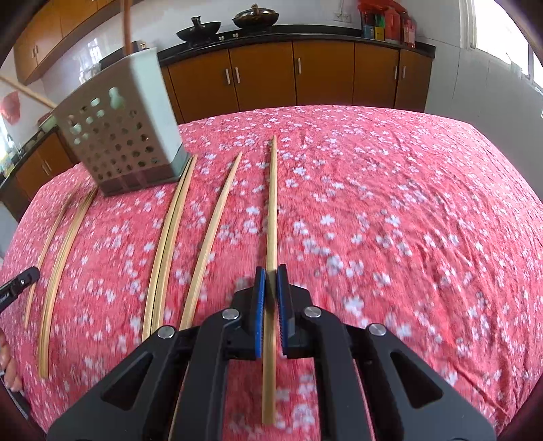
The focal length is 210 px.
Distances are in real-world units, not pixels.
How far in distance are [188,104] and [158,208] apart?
1.228 m

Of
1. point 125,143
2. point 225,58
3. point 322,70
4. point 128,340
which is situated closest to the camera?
point 128,340

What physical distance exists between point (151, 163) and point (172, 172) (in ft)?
0.085

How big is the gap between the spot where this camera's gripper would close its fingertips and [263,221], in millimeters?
46

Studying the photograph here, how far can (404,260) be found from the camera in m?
0.123

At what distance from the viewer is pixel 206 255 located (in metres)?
0.140

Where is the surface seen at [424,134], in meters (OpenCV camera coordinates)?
(0.243, -0.136, 0.245)

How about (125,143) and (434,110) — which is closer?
(125,143)

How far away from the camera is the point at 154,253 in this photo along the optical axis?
0.483 ft

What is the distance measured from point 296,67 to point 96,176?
125.6 cm

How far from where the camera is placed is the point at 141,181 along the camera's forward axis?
200 mm

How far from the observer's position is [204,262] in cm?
13.7

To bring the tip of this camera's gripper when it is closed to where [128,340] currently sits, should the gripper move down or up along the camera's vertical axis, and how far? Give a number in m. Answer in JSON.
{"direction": "down", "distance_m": 0.046}

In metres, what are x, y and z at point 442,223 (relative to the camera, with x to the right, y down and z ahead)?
(0.149, 0.002, 0.137)

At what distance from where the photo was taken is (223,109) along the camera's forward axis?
117.0 centimetres

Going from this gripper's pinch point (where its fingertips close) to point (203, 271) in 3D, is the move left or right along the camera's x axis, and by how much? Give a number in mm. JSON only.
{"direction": "left", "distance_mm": 47}

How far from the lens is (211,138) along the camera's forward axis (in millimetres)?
257

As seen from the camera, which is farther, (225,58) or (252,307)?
(225,58)

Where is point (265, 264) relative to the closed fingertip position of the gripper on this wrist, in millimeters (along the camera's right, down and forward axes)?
(-4, -9, 4)

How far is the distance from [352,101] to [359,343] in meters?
1.544

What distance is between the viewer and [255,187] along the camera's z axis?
0.185 meters

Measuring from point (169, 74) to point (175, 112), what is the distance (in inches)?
10.74

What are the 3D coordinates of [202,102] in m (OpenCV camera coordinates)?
(-0.429, -0.734, 1.107)

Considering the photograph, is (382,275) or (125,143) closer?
(382,275)

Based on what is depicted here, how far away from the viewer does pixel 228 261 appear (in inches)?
5.43

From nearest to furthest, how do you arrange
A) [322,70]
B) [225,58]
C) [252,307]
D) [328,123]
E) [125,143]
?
[252,307], [125,143], [328,123], [225,58], [322,70]

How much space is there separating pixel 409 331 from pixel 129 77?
10.62 inches
